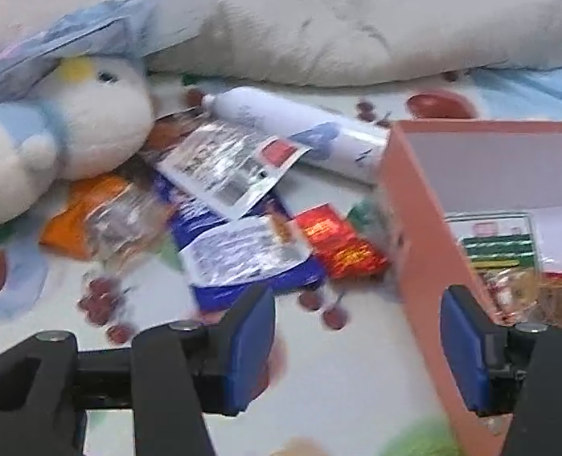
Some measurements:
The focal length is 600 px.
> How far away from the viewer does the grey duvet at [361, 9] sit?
About 30.0 inches
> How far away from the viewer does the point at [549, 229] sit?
About 23.5 inches
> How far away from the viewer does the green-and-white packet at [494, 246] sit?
About 20.6 inches
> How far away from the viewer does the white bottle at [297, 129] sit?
About 23.5 inches
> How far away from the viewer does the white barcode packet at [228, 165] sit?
About 22.4 inches
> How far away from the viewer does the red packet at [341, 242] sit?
About 21.6 inches
